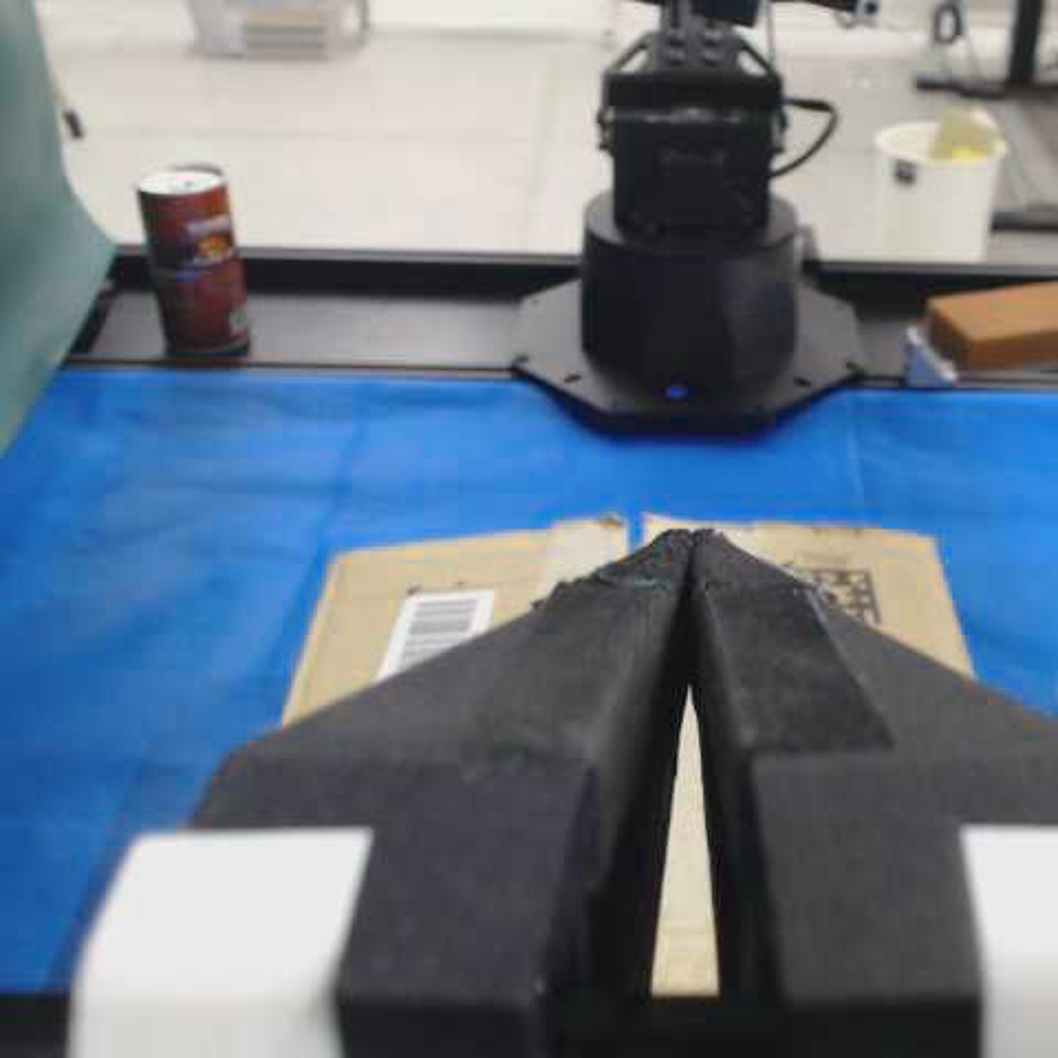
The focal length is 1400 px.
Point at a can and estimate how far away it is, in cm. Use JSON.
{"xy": [197, 256], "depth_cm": 81.6}
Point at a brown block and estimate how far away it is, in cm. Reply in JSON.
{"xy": [1028, 325], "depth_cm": 80.3}
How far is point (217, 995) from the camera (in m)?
0.061
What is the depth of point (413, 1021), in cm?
6.0
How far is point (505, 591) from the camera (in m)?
0.446
